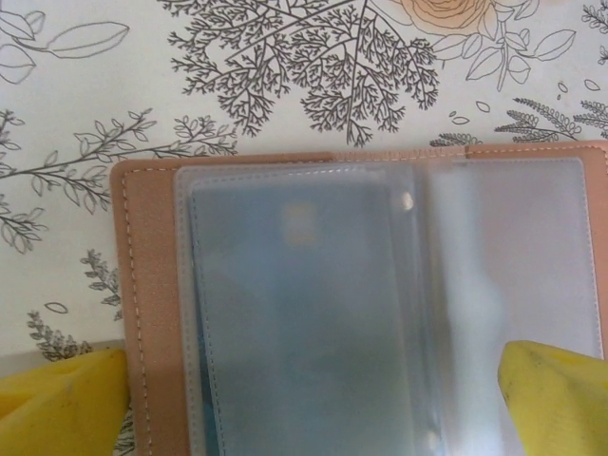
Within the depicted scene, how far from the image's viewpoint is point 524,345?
85 mm

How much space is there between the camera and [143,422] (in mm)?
96

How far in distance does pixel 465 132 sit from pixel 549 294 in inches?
2.45

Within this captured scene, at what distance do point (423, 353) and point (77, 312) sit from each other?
99 millimetres

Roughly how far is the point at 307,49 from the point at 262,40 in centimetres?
1.3

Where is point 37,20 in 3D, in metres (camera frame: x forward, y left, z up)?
(0.094, 0.069, 0.054)

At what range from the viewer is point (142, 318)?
97mm

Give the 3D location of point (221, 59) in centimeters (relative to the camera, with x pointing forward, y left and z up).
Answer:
(10.5, 2.4, 4.8)

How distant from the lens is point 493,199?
123 mm

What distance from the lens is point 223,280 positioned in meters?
0.101

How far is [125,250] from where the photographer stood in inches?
3.80

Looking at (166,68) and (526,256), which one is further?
(526,256)

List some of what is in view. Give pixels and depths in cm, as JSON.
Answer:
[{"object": "open wallet", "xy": [380, 314], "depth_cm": 11.2}, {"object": "sleeve", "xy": [295, 324], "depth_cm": 10.4}]

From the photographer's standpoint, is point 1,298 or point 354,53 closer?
point 1,298

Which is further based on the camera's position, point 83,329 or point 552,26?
point 552,26

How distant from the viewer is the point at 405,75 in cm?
11.7

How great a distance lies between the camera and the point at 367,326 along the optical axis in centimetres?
11.0
